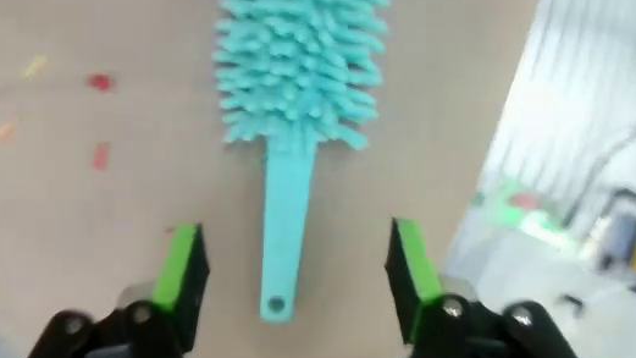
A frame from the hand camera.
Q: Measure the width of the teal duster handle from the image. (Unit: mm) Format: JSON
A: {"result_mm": 28}
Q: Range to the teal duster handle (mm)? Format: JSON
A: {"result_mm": 301}
